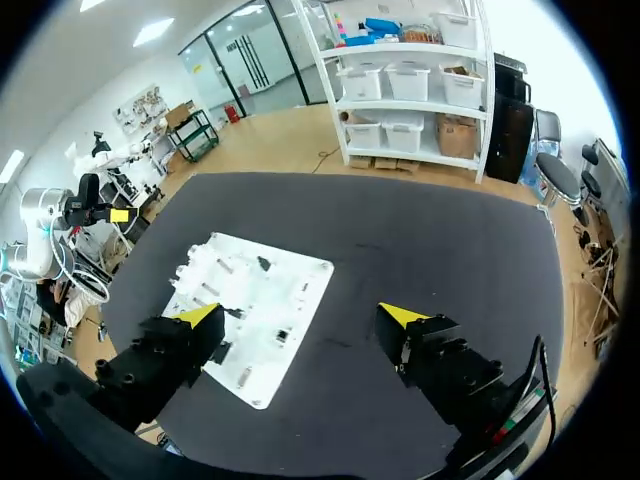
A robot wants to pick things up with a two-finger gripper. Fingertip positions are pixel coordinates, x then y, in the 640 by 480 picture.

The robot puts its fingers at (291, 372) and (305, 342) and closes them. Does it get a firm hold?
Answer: No

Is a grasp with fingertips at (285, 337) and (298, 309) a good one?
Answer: No

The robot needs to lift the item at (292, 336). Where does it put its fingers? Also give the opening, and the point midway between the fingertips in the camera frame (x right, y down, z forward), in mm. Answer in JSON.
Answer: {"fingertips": [[281, 351], [295, 323]], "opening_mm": 46, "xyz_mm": [-28, 146, 272]}

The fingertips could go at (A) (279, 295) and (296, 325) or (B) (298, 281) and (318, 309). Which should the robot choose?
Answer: B

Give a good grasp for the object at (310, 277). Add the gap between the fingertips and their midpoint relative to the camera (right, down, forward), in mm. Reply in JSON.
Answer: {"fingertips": [[296, 287], [322, 302]], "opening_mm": 49, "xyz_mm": [1, 90, 303]}

